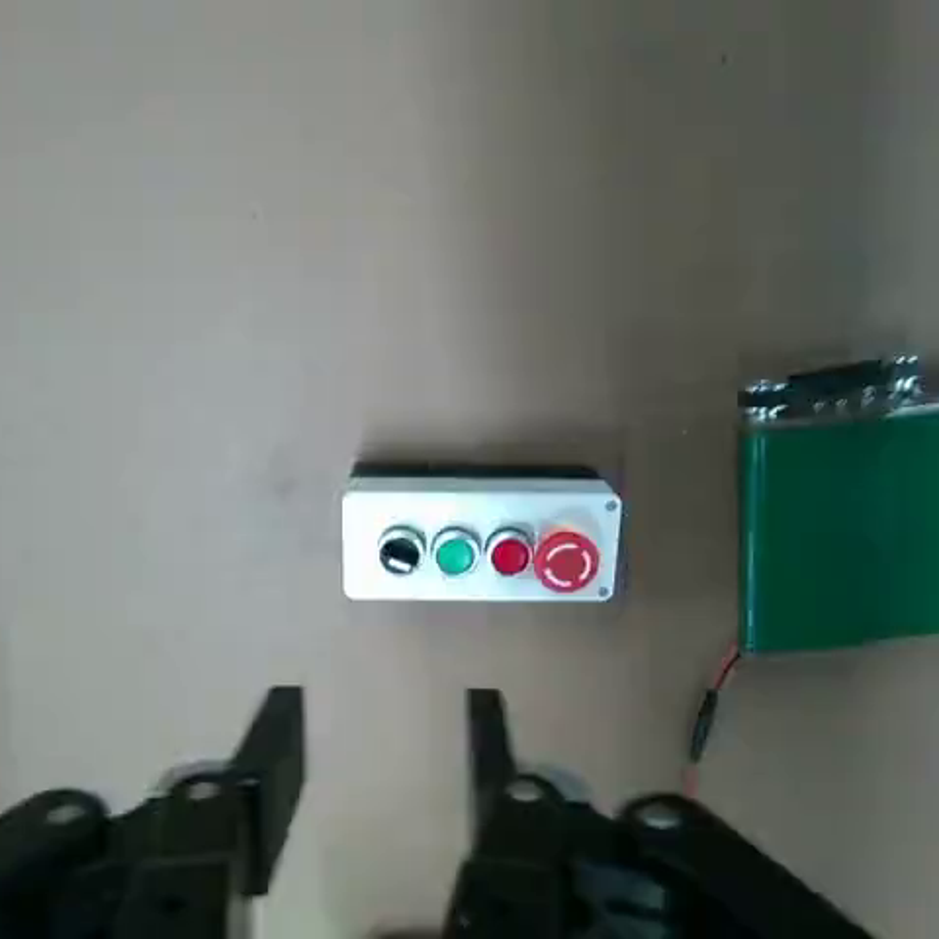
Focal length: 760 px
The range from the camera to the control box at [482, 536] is 46.4 cm.
